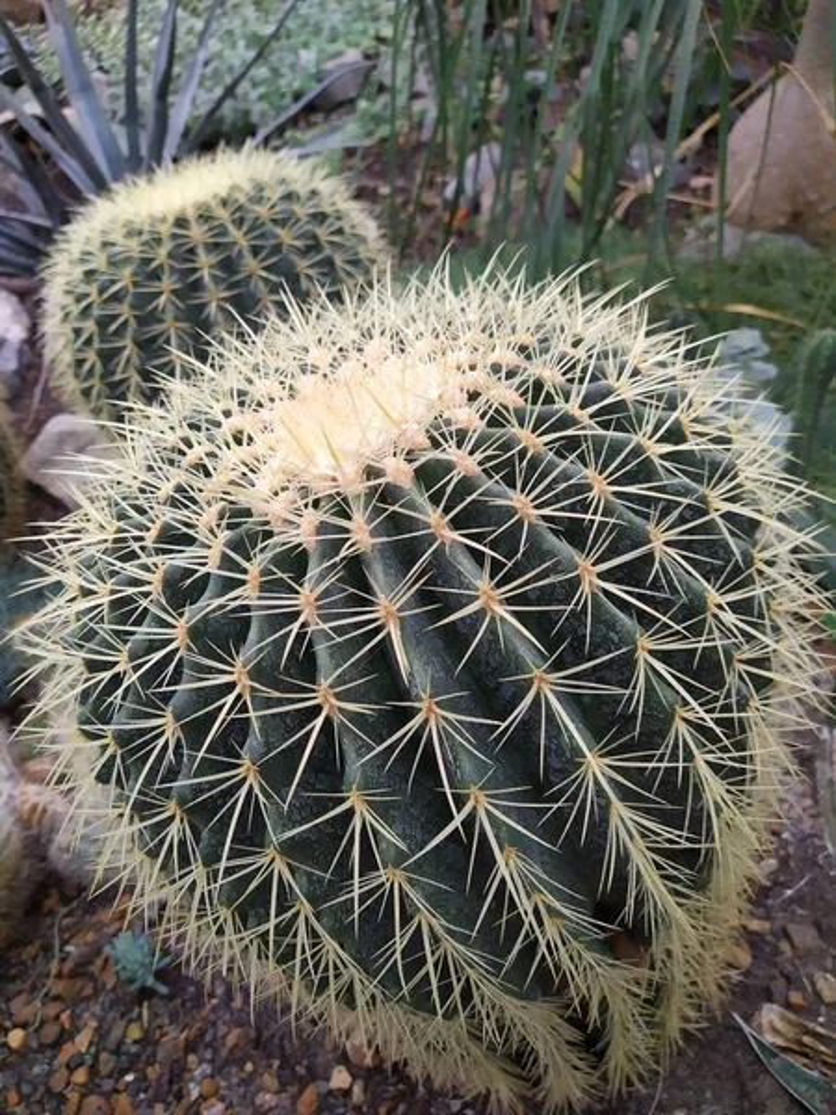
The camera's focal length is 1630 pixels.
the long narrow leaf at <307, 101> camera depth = 1.84m.
